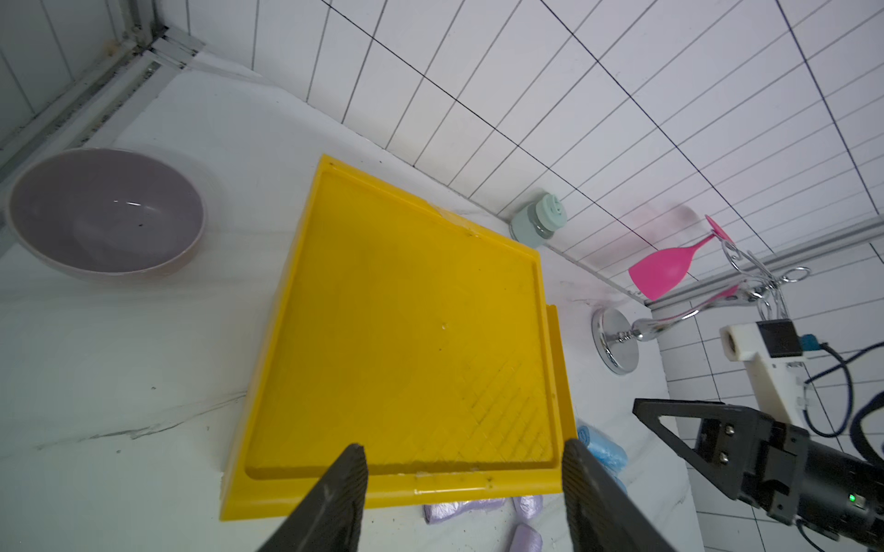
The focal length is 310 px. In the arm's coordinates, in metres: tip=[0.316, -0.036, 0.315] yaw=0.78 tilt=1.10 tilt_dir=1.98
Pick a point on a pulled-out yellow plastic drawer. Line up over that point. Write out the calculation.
Pulled-out yellow plastic drawer: pixel (412, 346)
Where the gripper would land: (281, 458)
Gap right in the picture ≈ 0.023 m
Gap up in the picture ≈ 0.056 m
Picture right, in the arm's axes = (cos(yaw), sin(yaw)) = (cos(0.78), sin(0.78)) = (0.711, 0.703)
Picture up, in the arm's axes = (-sin(yaw), cos(yaw)) = (-0.703, 0.711)
Move = gap right × picture right + gap up × picture up = 0.023 × (0.711, 0.703) + 0.056 × (-0.703, 0.711) = (-0.023, 0.056) m
Target = tip + move = (0.316, -0.036) + (-0.023, 0.056) = (0.293, 0.020) m
Length of the move = √((-0.023)² + 0.056²) = 0.061 m
Lined up before moving (within 0.02 m)? 0.061 ≥ 0.02, so no
